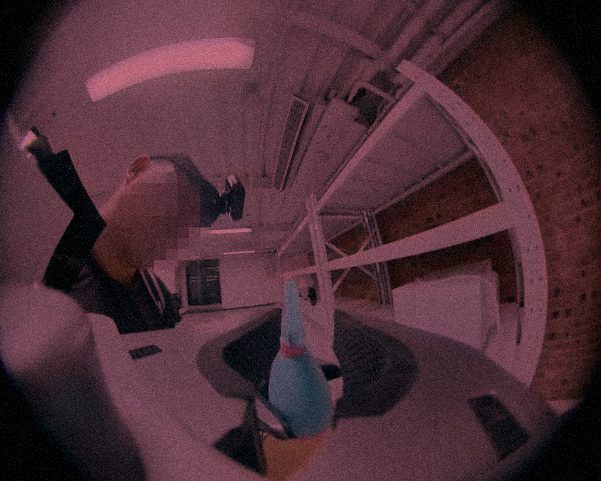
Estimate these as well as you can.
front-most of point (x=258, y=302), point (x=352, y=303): point (x=352, y=303)
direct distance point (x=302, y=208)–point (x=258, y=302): 5.54 m
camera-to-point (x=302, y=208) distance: 3.43 m
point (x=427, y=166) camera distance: 0.63 m
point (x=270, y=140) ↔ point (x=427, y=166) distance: 1.59 m
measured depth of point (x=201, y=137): 1.16 m
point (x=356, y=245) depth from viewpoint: 1.60 m
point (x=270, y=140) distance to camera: 1.45 m
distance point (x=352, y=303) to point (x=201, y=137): 2.49 m
